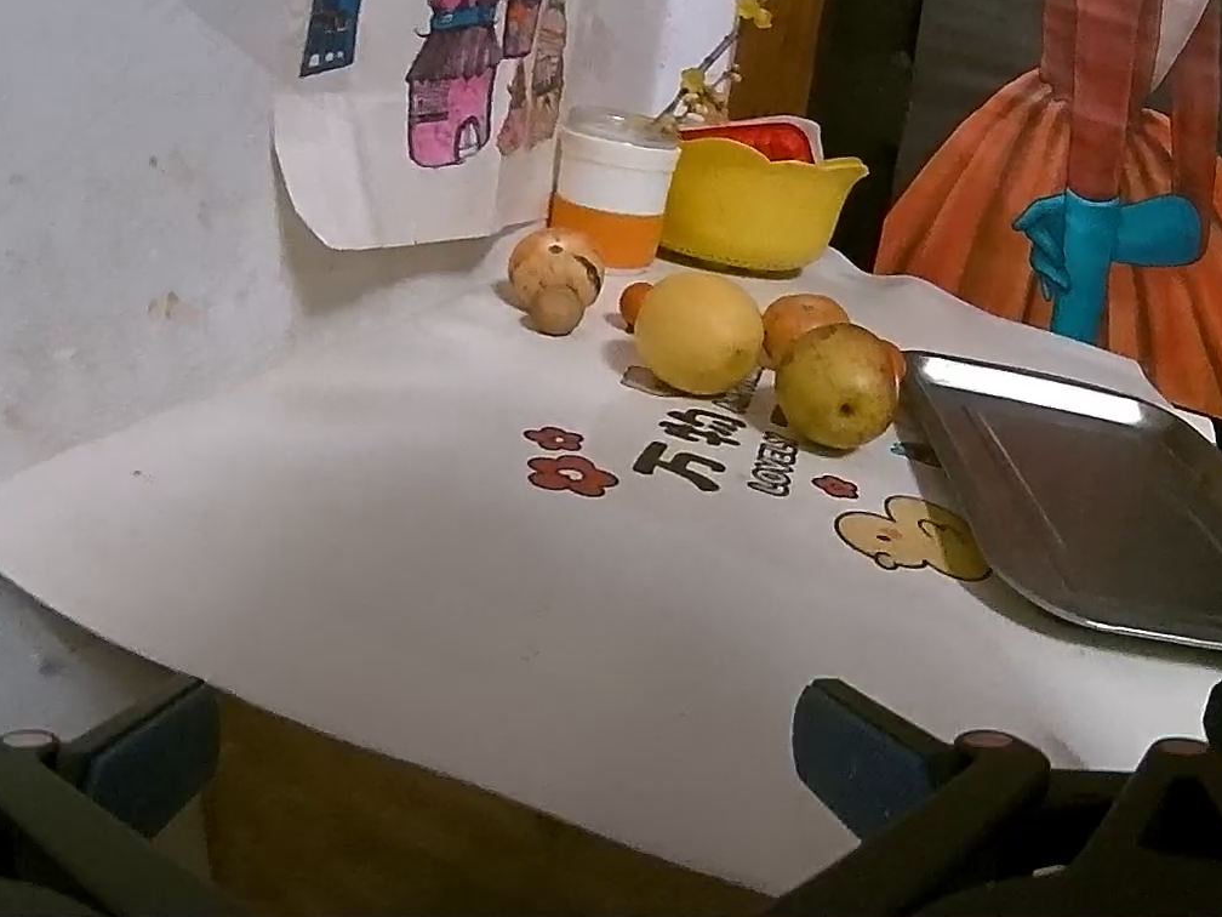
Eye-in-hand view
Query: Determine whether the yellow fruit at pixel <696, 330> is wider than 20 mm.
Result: yep
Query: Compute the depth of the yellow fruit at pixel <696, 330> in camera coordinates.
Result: Roughly 374 mm.
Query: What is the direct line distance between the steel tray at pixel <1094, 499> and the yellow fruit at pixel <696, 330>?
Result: Straight line: 202 mm.
